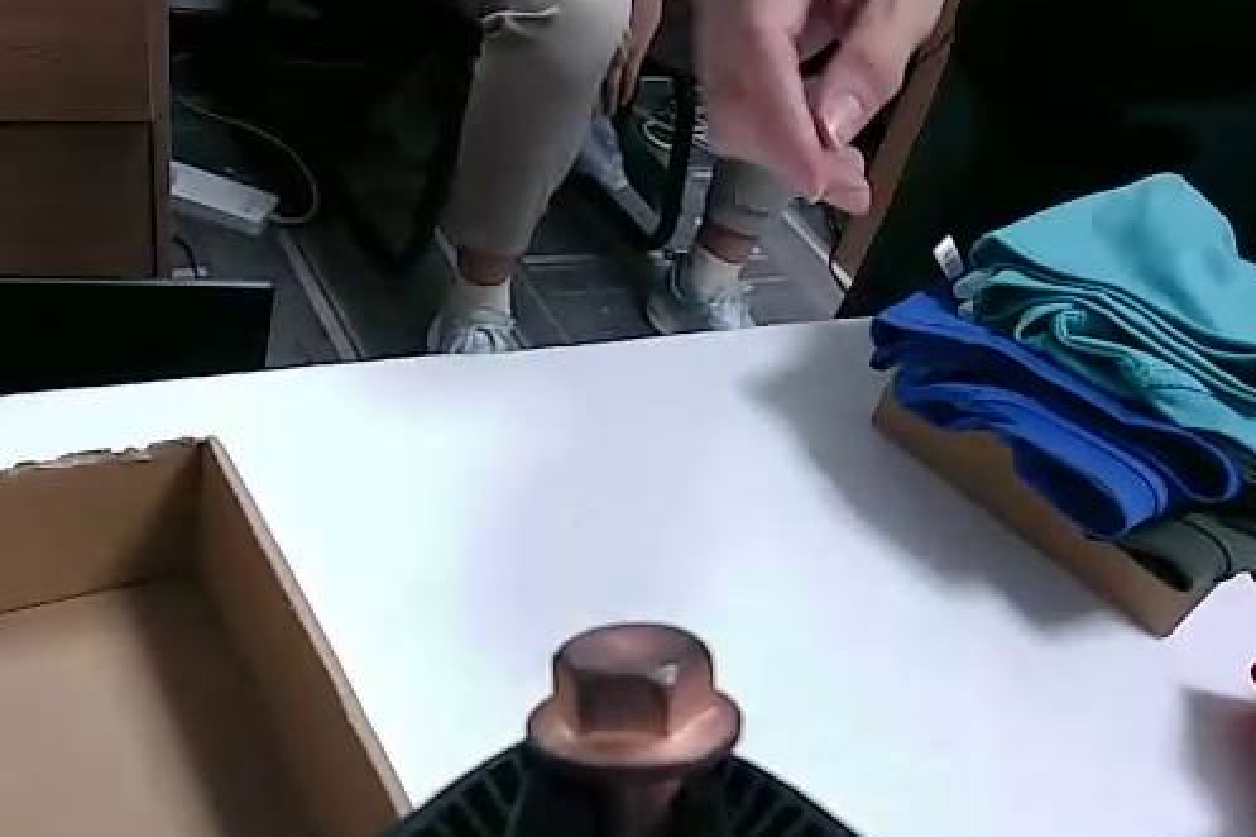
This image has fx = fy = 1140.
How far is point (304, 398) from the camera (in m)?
0.379
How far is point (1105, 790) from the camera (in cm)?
37.3
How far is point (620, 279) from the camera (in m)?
1.617
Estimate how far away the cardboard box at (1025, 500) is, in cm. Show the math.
Actual size ≈ 13.8 cm
Opposite edges: (883, 397), (1184, 616)
Size in pixels = sqrt((1184 - 883)^2 + (616 - 397)^2) = 372 px
Depth = focal length * actual size / size in pixels = 1140 * 13.8 / 372 = 42.3 cm
